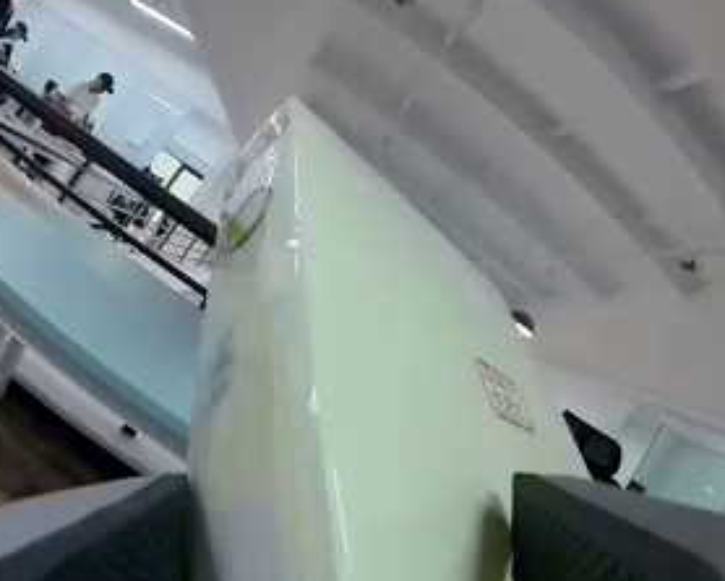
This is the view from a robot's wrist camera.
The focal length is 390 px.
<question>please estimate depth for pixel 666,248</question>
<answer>365.7 centimeters</answer>
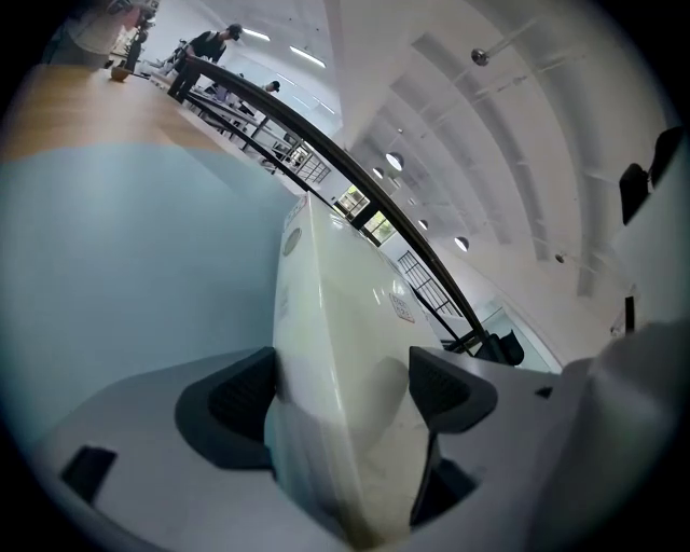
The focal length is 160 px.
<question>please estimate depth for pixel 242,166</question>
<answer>42.6 centimeters</answer>
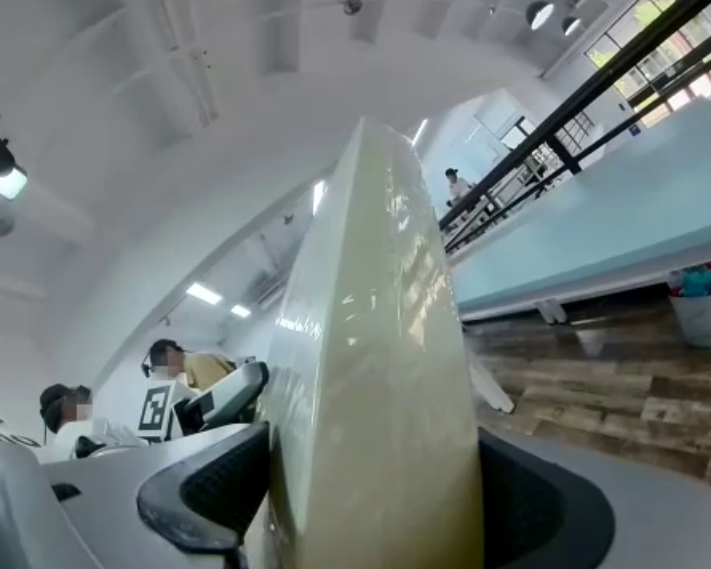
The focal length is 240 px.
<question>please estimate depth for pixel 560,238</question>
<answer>52.5 centimeters</answer>
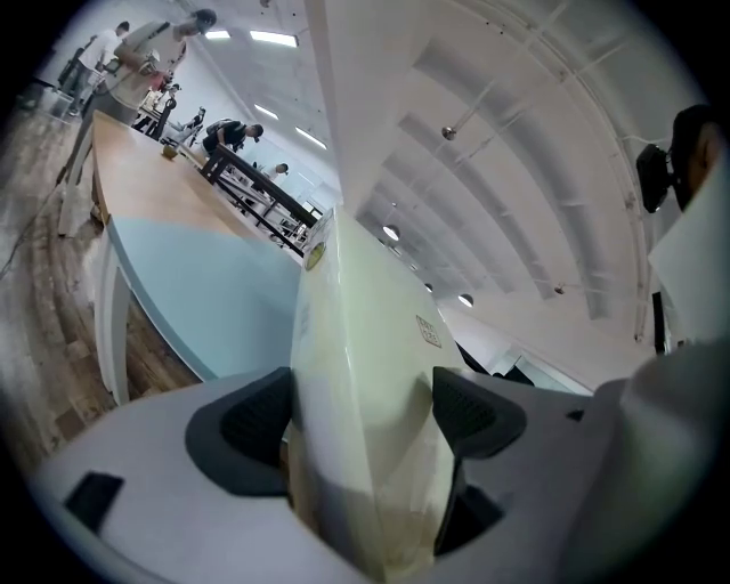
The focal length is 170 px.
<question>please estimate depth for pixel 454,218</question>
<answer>366.9 centimeters</answer>
